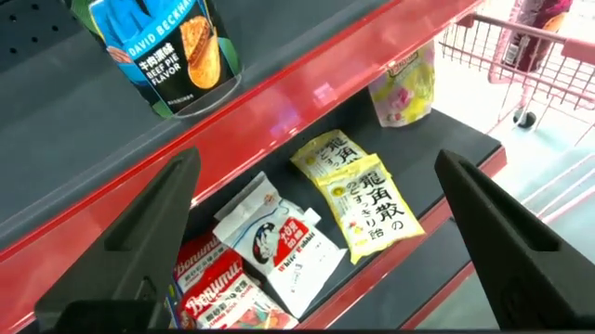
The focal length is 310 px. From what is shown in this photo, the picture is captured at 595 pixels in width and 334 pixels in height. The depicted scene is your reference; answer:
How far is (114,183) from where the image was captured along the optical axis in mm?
171

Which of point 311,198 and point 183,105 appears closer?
point 183,105

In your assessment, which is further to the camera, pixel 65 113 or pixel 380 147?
pixel 380 147

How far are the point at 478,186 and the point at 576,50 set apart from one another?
513 millimetres

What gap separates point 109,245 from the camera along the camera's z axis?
0.079 meters

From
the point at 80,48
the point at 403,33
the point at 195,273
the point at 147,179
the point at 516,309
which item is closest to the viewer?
the point at 516,309

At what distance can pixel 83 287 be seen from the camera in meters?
0.068

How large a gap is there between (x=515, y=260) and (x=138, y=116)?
8.13 inches

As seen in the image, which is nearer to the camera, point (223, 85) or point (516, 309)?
point (516, 309)

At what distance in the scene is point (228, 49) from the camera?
0.181 metres

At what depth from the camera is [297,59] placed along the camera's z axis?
0.647ft

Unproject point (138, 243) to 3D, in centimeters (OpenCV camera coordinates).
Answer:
(-4.2, 1.9, 8.0)

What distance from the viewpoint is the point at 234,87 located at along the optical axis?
18.5 cm

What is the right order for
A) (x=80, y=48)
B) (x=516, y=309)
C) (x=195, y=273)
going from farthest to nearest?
(x=195, y=273) > (x=80, y=48) > (x=516, y=309)

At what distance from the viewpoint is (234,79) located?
0.598 feet

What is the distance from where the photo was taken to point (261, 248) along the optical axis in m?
0.538

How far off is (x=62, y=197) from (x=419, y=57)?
2.115 feet

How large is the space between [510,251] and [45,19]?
0.470 m

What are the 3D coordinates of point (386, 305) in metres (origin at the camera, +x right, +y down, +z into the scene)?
(0.245, 0.365, 0.839)

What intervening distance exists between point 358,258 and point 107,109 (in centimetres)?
42.9

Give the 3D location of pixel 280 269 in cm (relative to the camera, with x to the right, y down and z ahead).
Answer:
(-2.8, 16.4, 51.7)

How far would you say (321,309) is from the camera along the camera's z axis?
497mm

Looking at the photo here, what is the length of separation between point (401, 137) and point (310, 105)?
51.0 centimetres
